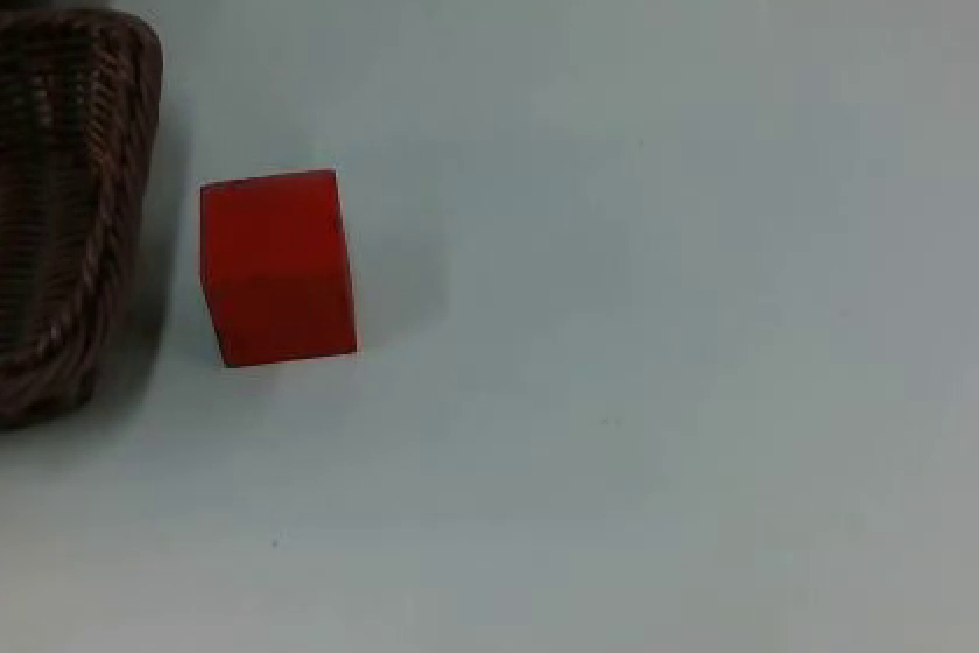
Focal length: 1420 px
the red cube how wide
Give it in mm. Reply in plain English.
I'd say 50 millimetres.
